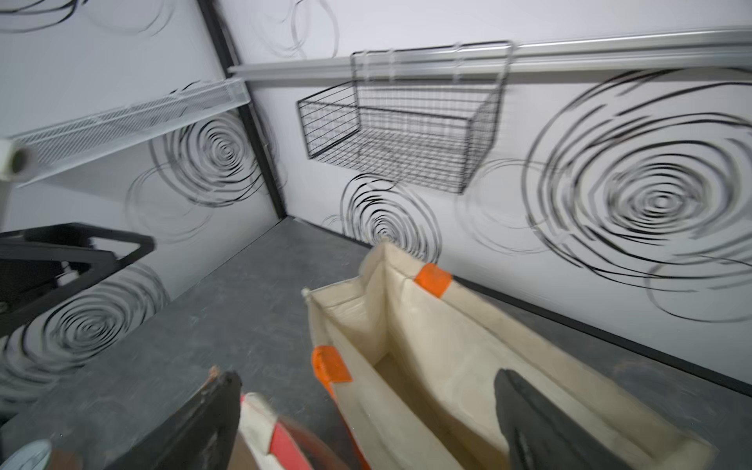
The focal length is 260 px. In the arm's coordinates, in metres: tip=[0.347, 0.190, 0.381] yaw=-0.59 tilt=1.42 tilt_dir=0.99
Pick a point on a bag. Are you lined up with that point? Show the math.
Bag: at (413, 345)
Where the gripper would land, going straight down: below the image
Offset right in the image: about 0.040 m
Offset up in the image: about 0.157 m
Image right, in the arm's axes = (cos(yaw), sin(yaw)) = (cos(-0.59), sin(-0.59)) = (0.831, -0.556)
Image up, in the arm's axes = (-sin(yaw), cos(yaw)) = (0.556, 0.831)
Move = offset right * image right + offset up * image up = 0.040 * (0.831, -0.556) + 0.157 * (0.556, 0.831) = (0.121, 0.108) m
New position = tip + move = (0.347, 0.190) + (0.121, 0.108) = (0.468, 0.298) m
Distance to move = sqrt(0.121^2 + 0.108^2) = 0.162 m
Lined up (within 0.02 m)? 0.162 >= 0.02, so no
